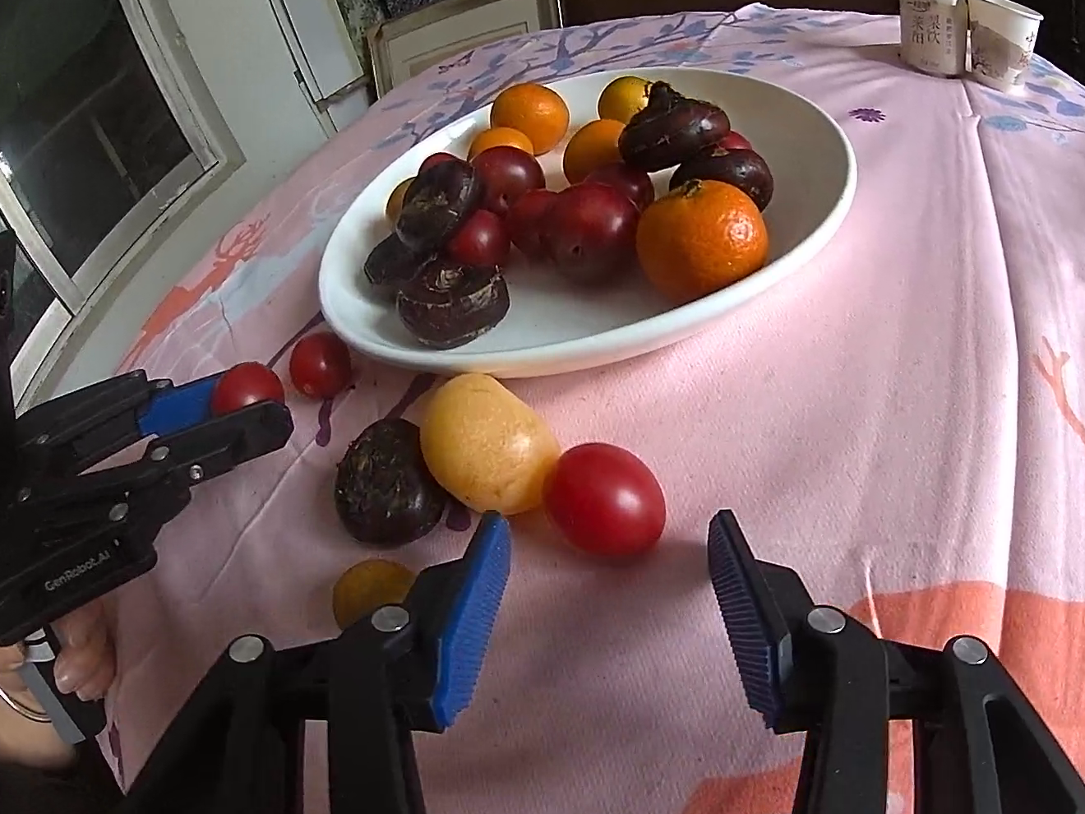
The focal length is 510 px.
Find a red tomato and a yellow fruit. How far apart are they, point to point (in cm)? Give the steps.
Red tomato: pixel (604, 497), depth ≈ 12.2 cm
Yellow fruit: pixel (485, 442), depth ≈ 12.9 cm
Offset across the image ≈ 3.4 cm
Depth offset = 12.9 - 12.2 = 0.7 cm
Distance = sqrt(offset across the image^2 + depth offset^2) = sqrt(3.4^2 + 0.7^2) = 3.5 cm
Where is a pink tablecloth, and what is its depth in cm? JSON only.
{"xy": [1019, 345], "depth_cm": 14.1}
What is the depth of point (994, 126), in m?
0.240
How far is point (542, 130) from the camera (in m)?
0.259
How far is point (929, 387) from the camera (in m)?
0.143
